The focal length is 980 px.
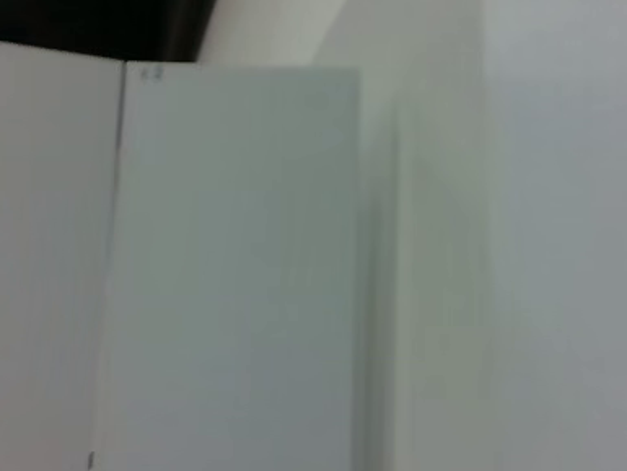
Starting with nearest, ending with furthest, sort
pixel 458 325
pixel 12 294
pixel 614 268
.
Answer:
1. pixel 614 268
2. pixel 458 325
3. pixel 12 294

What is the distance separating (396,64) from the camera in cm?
131.9

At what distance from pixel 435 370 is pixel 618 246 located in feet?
1.218

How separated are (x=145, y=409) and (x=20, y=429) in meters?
0.168

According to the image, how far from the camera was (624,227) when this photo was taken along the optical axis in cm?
75.1

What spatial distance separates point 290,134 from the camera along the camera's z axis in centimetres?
142.3

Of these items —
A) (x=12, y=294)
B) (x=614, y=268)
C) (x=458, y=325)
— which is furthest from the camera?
(x=12, y=294)

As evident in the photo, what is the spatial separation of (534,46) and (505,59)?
0.194ft

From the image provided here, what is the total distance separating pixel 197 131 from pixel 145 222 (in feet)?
0.499

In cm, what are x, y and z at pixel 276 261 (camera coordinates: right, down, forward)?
(-5.2, 3.7, 137.7)

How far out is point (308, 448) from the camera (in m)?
1.312

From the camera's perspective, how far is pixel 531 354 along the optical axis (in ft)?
2.860

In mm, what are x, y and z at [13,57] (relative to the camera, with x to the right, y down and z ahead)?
(-430, -254, 1446)

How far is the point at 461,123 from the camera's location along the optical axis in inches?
42.42

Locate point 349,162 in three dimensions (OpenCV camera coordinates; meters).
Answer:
(0.051, -0.105, 1.411)

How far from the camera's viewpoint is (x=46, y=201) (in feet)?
4.602

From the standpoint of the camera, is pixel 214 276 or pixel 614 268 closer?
pixel 614 268

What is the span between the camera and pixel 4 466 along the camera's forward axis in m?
1.319

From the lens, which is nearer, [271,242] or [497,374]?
[497,374]

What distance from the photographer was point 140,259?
138.4 centimetres

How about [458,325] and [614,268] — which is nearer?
[614,268]

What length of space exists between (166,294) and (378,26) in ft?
1.580

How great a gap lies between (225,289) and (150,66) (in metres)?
0.349
